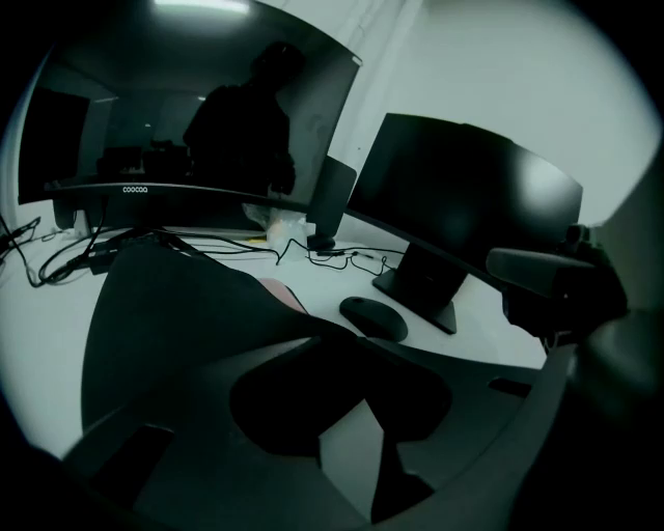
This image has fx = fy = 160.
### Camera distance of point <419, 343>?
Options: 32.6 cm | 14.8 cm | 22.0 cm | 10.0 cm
22.0 cm

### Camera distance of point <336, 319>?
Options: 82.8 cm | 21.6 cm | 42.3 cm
21.6 cm

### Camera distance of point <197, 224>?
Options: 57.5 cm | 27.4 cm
27.4 cm

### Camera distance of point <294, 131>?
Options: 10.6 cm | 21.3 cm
21.3 cm

